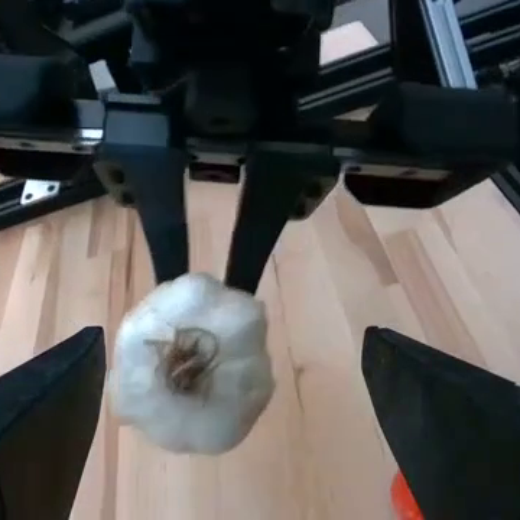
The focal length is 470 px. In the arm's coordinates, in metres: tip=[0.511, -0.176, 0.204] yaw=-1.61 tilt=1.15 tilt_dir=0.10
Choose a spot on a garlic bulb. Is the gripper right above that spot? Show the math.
Garlic bulb: at (191, 374)
Spot straight below the gripper: (237, 348)
Error right in the picture ≈ -0.012 m
Error up in the picture ≈ -0.004 m
Picture right, in the arm's axes = (cos(yaw), sin(yaw)) = (cos(-1.61), sin(-1.61)) = (-0.039, -0.999)
Picture up, in the arm's axes = (-sin(yaw), cos(yaw)) = (0.999, -0.039)
Move = error right * picture right + error up * picture up = -0.012 * (-0.039, -0.999) + (-0.004) * (0.999, -0.039) = (-0.004, 0.012) m
Target = tip + move = (0.511, -0.176) + (-0.004, 0.012) = (0.507, -0.164) m
Distance to move = sqrt((-0.004)^2 + 0.012^2) = 0.013 m
Lined up (within 0.02 m)? 0.013 < 0.02, so yes
